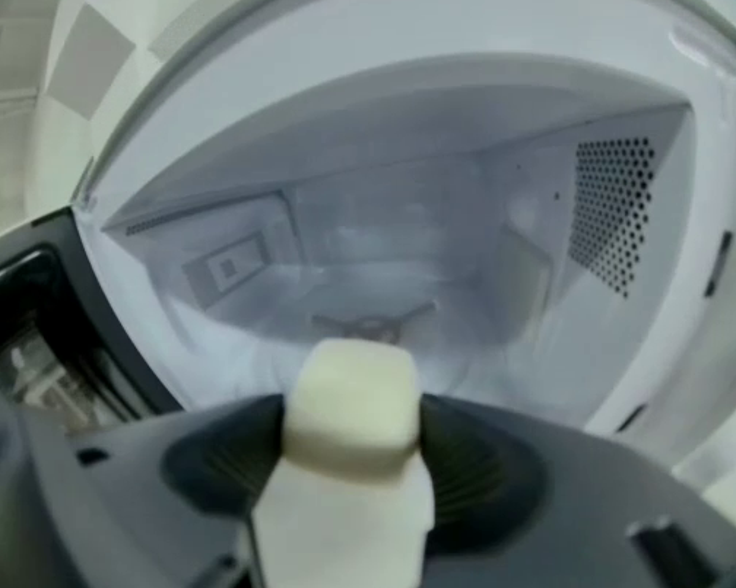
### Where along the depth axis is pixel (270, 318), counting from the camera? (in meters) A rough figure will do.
About 0.28 meters

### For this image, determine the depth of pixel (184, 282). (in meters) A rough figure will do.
About 0.18 meters

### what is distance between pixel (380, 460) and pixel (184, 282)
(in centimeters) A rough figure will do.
About 24 centimeters

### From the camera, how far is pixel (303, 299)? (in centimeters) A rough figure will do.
About 31 centimeters

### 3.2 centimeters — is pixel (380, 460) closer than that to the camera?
No

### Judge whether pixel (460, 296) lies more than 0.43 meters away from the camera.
No

